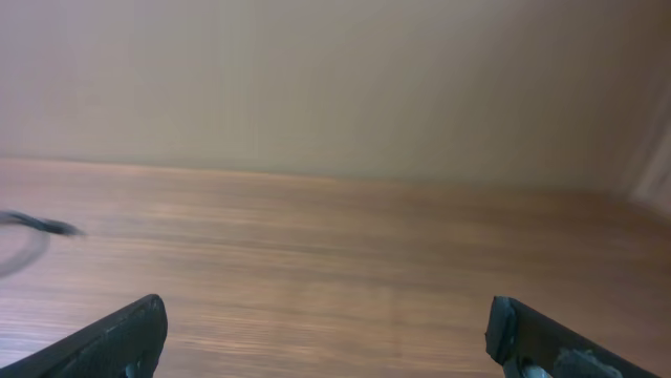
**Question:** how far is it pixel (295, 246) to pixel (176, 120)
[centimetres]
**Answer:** 35.1cm.

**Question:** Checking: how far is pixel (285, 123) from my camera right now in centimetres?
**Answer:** 60.1cm.

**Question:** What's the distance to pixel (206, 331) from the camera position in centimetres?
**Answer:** 30.9cm.

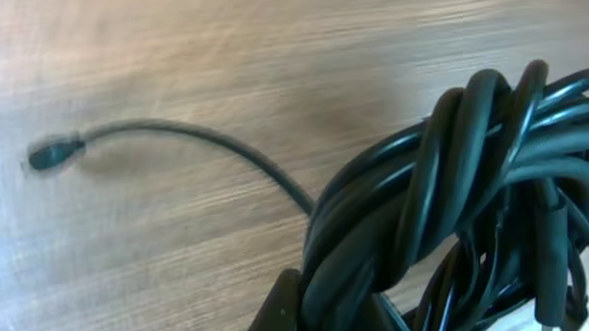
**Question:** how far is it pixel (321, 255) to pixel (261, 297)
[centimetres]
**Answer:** 13.8cm.

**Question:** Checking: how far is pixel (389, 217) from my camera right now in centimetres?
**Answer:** 8.4cm.

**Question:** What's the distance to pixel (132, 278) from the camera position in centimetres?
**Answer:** 20.4cm.

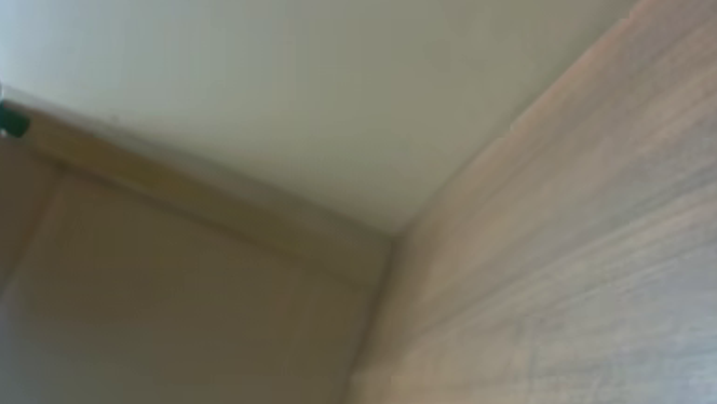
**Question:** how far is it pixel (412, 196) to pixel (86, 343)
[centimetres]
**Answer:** 58.5cm.

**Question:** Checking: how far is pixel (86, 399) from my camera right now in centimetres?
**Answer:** 96.8cm.

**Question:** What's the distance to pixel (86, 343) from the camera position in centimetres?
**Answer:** 99.4cm.

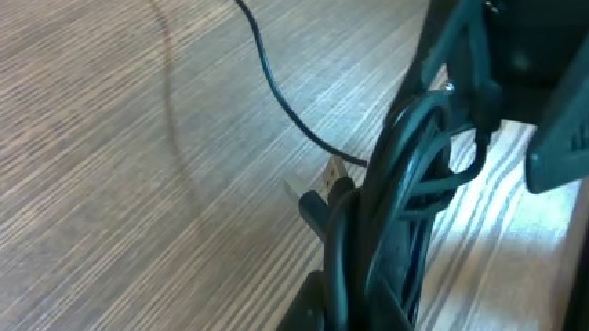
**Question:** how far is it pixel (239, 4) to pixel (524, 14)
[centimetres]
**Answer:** 21.6cm.

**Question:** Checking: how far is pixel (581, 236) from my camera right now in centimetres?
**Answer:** 37.9cm.

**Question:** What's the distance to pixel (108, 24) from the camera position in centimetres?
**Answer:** 28.2cm.

